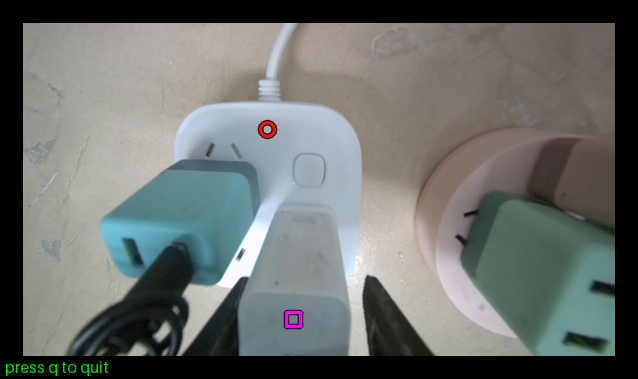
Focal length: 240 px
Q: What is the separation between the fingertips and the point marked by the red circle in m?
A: 0.070 metres.
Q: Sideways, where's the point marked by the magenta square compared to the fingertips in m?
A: Left: 0.003 metres.
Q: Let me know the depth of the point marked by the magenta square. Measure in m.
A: 0.062 metres.
